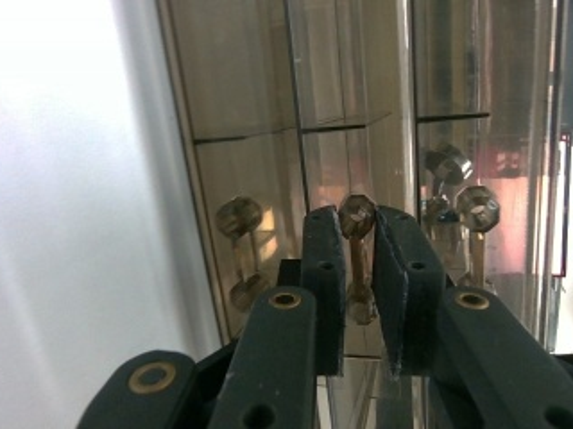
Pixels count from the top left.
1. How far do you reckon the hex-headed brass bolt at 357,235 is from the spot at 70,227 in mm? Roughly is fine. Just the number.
65
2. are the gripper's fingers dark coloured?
yes, they're dark
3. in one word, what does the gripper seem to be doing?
grasping
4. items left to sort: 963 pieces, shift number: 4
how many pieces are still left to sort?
there are 963 pieces left to sort.
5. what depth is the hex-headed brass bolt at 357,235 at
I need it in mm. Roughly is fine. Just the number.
97
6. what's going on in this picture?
a dark gripper is closed around a shiny metal piece with a faceted knob, in front of clear panels holding similar pieces.
